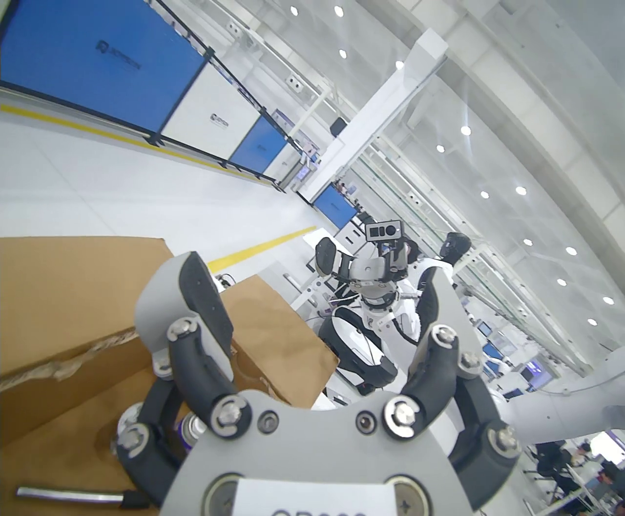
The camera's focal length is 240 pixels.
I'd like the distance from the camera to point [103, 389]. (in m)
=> 0.30 meters
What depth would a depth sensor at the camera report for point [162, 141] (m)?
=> 2.57 meters
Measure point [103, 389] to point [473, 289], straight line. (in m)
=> 11.29 meters
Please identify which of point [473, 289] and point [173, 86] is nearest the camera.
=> point [173, 86]
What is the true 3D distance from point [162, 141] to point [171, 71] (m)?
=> 0.79 meters
